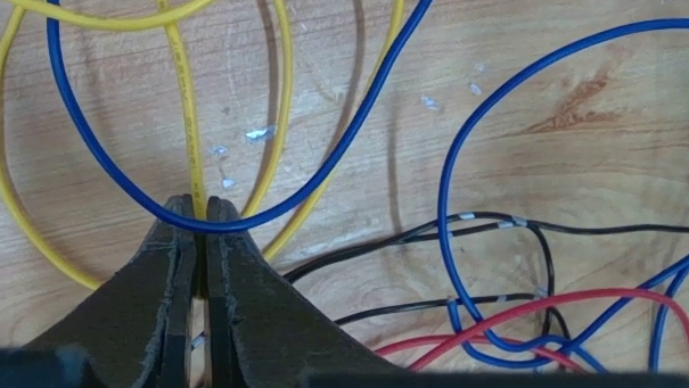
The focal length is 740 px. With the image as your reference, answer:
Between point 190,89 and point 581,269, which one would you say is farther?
point 581,269

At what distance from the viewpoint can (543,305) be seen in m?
0.187

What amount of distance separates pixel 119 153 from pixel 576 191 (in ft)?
0.356

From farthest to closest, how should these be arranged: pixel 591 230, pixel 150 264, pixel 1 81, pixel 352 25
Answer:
pixel 591 230, pixel 352 25, pixel 1 81, pixel 150 264

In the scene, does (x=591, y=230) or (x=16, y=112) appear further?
(x=591, y=230)

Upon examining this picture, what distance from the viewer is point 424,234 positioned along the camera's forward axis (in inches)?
6.90

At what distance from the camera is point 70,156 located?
0.145m

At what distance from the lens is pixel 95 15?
0.461ft

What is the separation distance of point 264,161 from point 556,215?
2.88 inches

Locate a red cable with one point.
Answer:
[580, 294]

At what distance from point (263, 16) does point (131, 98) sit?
3.3 centimetres

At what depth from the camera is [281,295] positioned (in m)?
0.096

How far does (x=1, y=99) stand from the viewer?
0.138 m

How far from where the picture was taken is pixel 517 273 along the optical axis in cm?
18.8

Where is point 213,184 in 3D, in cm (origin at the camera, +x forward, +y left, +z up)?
(15.7, 2.8, 0.2)

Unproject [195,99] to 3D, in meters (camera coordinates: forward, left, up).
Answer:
(0.151, 0.031, 0.020)

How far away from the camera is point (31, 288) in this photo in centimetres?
14.8
